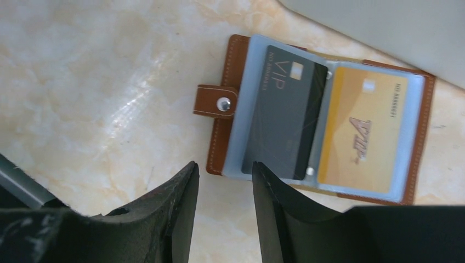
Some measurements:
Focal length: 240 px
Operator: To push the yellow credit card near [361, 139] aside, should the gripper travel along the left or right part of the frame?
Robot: right
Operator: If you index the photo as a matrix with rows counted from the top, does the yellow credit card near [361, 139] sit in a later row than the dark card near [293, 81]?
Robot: yes
